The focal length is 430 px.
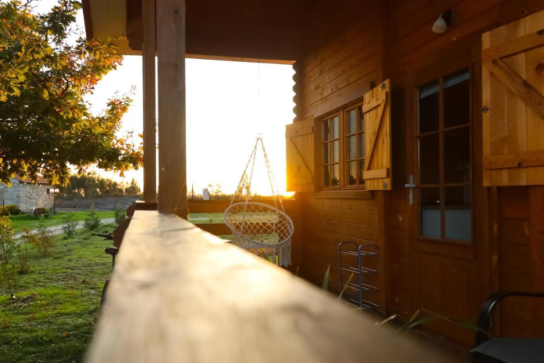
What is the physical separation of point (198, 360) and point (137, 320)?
10 centimetres

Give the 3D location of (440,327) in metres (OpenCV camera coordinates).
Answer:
(1.29, 1.12, 3.26)

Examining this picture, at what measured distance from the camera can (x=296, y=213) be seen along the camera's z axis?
6058mm

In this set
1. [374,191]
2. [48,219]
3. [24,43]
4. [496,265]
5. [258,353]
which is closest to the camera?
[258,353]

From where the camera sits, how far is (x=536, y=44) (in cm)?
222

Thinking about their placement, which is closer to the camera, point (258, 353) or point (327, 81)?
point (258, 353)

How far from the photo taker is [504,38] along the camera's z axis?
2.41 metres

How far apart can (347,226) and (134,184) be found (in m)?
13.6

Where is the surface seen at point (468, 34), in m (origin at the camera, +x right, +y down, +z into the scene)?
(1.37, -1.03, 2.97)

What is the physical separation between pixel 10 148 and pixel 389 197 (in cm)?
429

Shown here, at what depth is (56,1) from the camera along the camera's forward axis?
5.50m

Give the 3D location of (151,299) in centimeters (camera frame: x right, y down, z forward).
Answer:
(-10, 10, 38)

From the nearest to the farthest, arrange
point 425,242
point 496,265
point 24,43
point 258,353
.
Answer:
1. point 258,353
2. point 496,265
3. point 425,242
4. point 24,43

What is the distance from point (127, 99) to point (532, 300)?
595 centimetres

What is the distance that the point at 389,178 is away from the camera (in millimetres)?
3713

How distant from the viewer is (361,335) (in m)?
0.25

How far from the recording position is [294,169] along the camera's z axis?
6.07 m

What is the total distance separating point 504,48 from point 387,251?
2054mm

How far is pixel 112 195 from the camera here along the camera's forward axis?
1793 centimetres

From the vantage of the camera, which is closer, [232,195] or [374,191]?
[374,191]

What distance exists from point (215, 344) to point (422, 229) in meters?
3.47

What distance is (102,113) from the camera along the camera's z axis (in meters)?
6.44

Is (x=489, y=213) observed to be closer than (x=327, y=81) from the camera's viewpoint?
Yes
